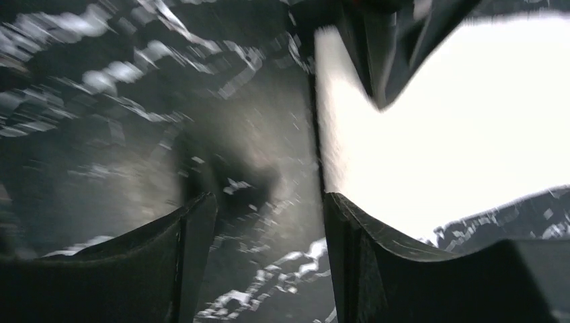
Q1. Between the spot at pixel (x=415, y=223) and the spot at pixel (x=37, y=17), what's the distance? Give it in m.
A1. 0.295 meters

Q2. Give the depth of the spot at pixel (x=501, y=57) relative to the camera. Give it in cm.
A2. 25.5 centimeters

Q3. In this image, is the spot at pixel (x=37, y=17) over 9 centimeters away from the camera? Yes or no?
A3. Yes

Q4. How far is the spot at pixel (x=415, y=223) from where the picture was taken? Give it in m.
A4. 0.245 meters

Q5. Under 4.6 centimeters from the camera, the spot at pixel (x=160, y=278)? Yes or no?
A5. No

